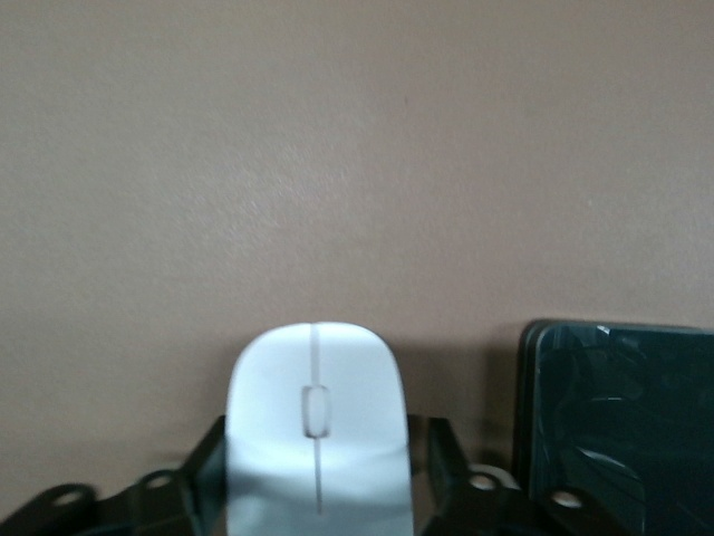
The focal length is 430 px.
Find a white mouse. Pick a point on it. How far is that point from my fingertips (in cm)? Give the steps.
Where the fingertips would meet: pixel (333, 436), depth ~ 16.4 cm
White mouse: pixel (318, 440), depth ~ 13.9 cm
Ahead = object depth - fingertip depth = 13.9 - 16.4 = -2.5 cm
Right of the fingertips ~ -0.3 cm
Down from the fingertips ~ -0.8 cm
Total distance = sqrt(ahead**2 + right**2 + down**2) = sqrt((-2.5)**2 + (-0.3)**2 + (-0.8)**2) = 2.6 cm
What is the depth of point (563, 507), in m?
0.10
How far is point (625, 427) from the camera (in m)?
0.15
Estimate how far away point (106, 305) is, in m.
0.15
